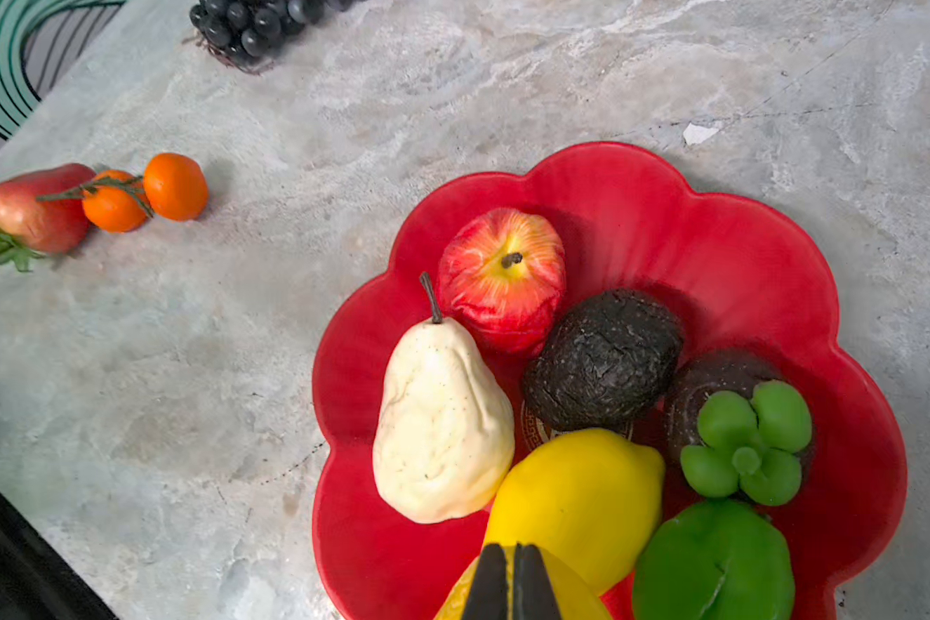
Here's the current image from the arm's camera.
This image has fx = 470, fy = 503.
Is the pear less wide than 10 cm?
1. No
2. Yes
2
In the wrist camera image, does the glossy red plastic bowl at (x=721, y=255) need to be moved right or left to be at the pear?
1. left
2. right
1
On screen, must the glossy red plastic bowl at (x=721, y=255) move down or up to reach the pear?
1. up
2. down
2
